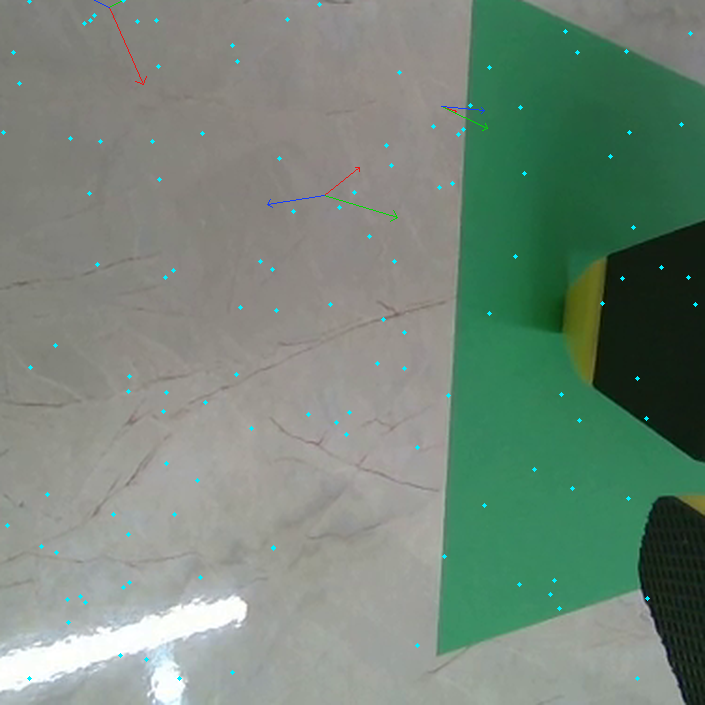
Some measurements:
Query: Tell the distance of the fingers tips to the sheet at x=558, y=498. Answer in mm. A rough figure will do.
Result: 171mm
